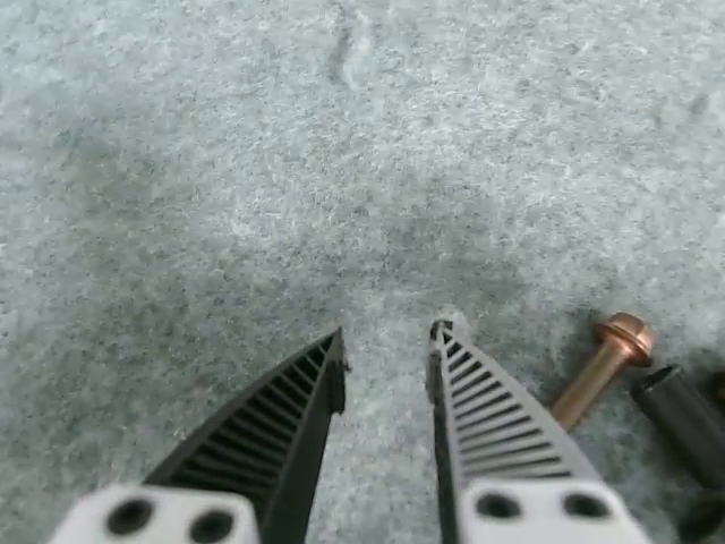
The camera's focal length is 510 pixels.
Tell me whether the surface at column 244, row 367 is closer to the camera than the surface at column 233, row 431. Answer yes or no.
no
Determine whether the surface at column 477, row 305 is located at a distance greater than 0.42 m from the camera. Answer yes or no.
no
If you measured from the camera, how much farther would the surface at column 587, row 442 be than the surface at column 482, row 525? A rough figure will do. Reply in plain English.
Around 0.09 m, I think.
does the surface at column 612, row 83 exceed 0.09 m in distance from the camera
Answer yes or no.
yes
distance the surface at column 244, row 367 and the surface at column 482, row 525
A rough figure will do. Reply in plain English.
Estimated: 0.12 m.
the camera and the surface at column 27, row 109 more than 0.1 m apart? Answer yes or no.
yes
